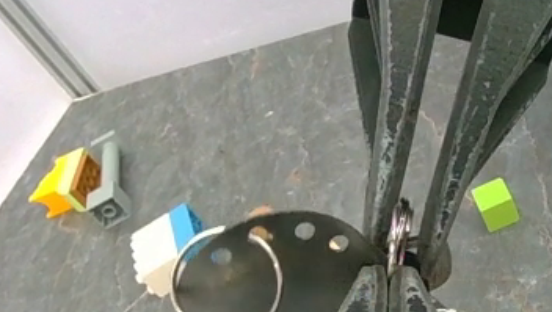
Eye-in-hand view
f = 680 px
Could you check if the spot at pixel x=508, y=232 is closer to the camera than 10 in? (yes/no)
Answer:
No.
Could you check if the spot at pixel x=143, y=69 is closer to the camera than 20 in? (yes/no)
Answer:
No.
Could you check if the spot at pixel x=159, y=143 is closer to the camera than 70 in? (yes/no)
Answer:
Yes.
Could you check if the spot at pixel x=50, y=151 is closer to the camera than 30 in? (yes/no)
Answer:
No.
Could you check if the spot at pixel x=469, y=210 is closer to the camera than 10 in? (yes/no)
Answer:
No.
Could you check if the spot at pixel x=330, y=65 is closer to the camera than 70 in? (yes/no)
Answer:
Yes.
